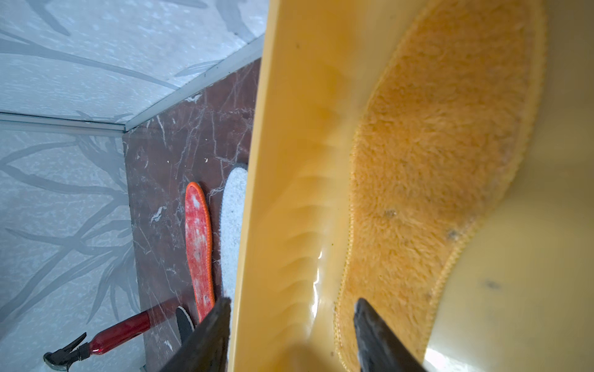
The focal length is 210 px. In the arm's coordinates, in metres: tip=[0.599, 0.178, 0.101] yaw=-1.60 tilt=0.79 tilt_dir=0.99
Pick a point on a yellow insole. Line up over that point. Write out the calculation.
Yellow insole: pixel (444, 129)
Going straight down, the gripper lands at: (354, 258)
Offset right in the picture ≈ 0.047 m
Offset up in the picture ≈ 0.077 m
Picture right, in the arm's axes = (cos(yaw), sin(yaw)) = (cos(-1.60), sin(-1.60)) = (-0.029, -1.000)
Picture up, in the arm's axes = (-sin(yaw), cos(yaw)) = (1.000, -0.029)
Move = offset right × picture right + offset up × picture up = 0.047 × (-0.029, -1.000) + 0.077 × (1.000, -0.029) = (0.076, -0.049) m
Target = tip + move = (0.599, 0.178) + (0.076, -0.049) = (0.675, 0.129) m
Distance to move = √(0.076² + (-0.049)²) = 0.090 m
Lined up before moving (within 0.02 m)? 0.090 ≥ 0.02, so no
